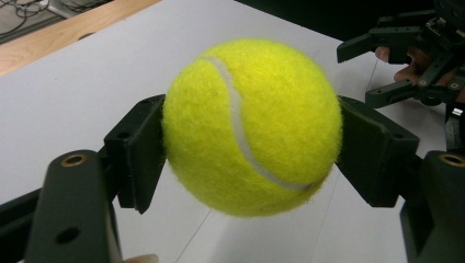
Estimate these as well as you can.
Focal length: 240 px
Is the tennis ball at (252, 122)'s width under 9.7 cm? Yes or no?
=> yes
